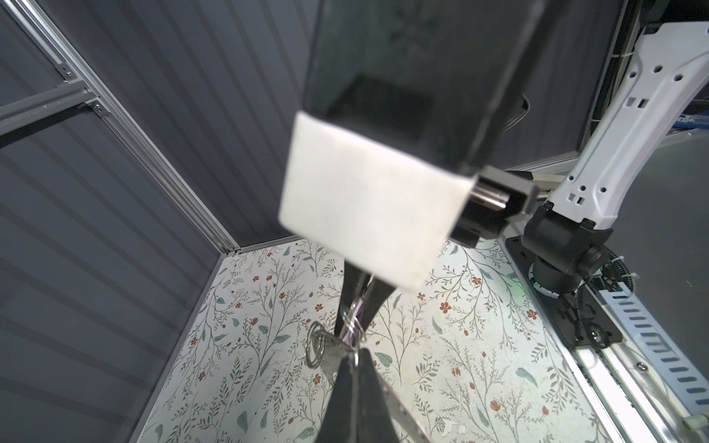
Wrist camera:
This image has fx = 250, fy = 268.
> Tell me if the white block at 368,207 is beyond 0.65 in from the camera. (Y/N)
Y
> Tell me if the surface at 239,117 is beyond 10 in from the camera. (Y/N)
Y
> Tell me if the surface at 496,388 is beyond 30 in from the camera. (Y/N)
N
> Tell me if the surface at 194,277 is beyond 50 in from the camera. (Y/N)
N
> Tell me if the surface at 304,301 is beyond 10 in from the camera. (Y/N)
Y
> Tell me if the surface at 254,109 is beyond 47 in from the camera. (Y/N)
N
